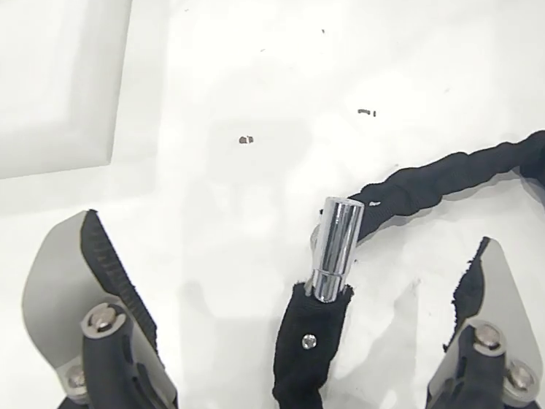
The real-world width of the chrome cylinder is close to 19 millimeters.
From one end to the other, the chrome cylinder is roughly 49 millimeters.
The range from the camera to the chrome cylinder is 156 millimeters.
